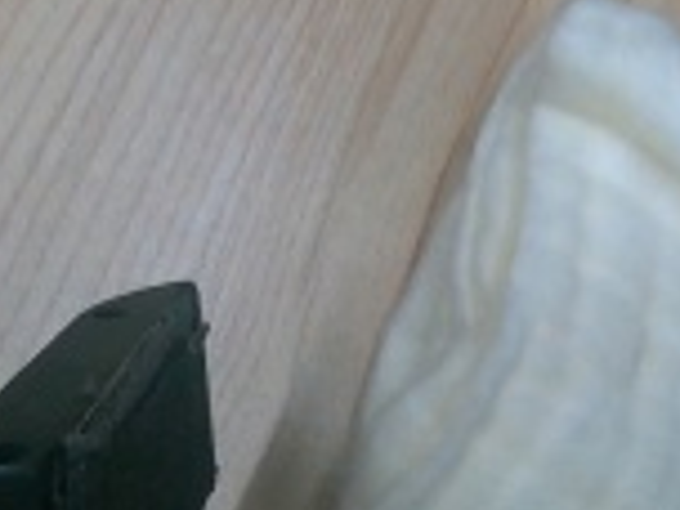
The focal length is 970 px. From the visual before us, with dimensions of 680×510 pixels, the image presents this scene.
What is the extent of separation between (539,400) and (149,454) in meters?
0.051

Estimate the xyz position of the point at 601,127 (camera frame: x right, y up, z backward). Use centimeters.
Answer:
(3.5, 1.7, -13.0)

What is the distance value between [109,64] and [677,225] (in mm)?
80

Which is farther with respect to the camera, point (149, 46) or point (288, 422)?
point (149, 46)

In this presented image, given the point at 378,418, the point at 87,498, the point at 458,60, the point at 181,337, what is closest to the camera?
the point at 87,498

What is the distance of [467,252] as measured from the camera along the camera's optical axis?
124 millimetres

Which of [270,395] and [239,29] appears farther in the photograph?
[239,29]

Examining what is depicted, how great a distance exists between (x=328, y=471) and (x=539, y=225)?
0.135 ft

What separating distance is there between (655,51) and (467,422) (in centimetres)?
5.9

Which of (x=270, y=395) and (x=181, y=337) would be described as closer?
(x=181, y=337)

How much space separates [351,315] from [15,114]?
0.178 ft

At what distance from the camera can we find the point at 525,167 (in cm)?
12.8

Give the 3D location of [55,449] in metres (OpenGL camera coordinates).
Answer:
(-0.020, -0.014, -0.070)

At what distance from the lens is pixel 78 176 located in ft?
0.440

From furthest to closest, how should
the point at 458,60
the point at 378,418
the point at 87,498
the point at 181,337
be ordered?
the point at 458,60, the point at 378,418, the point at 181,337, the point at 87,498

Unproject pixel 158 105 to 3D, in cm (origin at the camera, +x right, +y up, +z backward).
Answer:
(-2.4, 2.0, -13.8)

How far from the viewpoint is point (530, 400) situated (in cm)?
11.5

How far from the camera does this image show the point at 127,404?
7.8 cm

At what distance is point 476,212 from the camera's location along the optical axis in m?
0.126

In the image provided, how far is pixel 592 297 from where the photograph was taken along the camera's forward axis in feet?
0.392

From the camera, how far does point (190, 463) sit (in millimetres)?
91

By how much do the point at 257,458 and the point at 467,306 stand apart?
0.032 metres

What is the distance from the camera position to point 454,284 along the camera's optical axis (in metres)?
0.122
